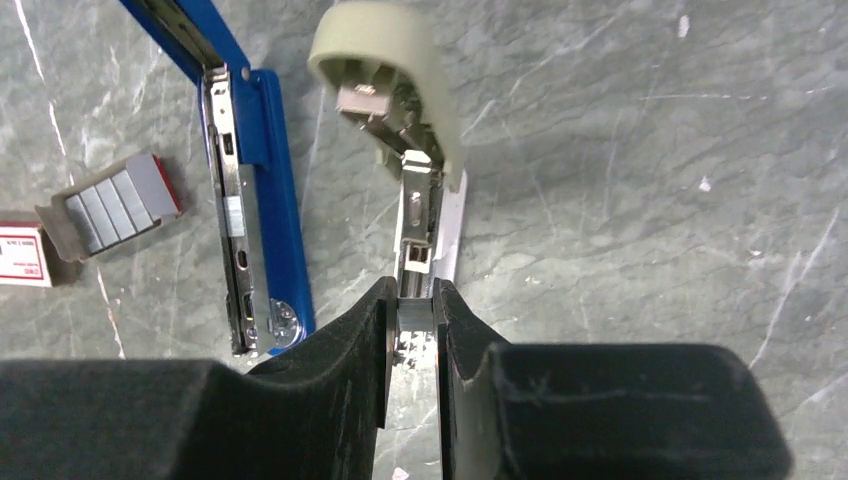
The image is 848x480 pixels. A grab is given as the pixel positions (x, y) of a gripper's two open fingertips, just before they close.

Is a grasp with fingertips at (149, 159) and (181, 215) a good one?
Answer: No

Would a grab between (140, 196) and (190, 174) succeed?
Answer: Yes

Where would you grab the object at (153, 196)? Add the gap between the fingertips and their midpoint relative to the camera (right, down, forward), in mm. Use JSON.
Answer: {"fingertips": [[135, 198], [197, 176]], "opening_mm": 45, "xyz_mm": [-149, -28, 242]}

